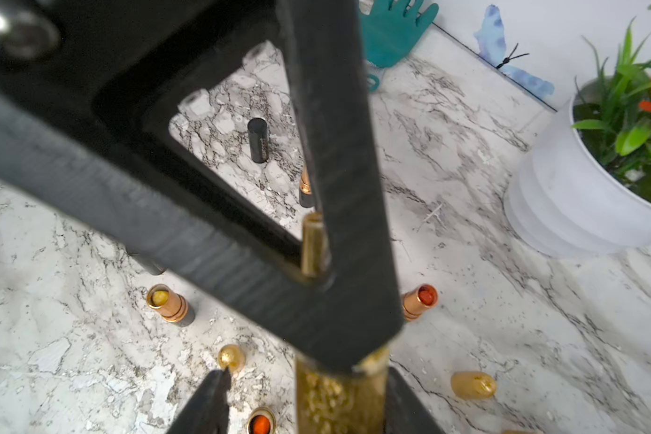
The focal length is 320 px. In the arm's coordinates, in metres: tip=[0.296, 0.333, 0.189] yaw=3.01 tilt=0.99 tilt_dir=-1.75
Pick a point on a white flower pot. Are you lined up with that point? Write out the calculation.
White flower pot: at (571, 212)
Where the gripper would land if it went straight down: (279, 399)
Error right in the image ≈ 0.226 m
Error up in the image ≈ 0.122 m
Image right, in the arm's axes = (cos(yaw), sin(yaw)) = (cos(3.01), sin(3.01)) = (-0.991, 0.131)
Image up, in the arm's axes = (-sin(yaw), cos(yaw)) = (-0.131, -0.991)
Move = error right × image right + error up × image up = 0.226 × (-0.991, 0.131) + 0.122 × (-0.131, -0.991) = (-0.240, -0.091) m
New position = tip + move = (0.296, 0.333) + (-0.240, -0.091) = (0.056, 0.242) m
Length of the move = √((-0.240)² + (-0.091)²) = 0.257 m
Lined up (within 0.02 m)? 0.257 ≥ 0.02, so no
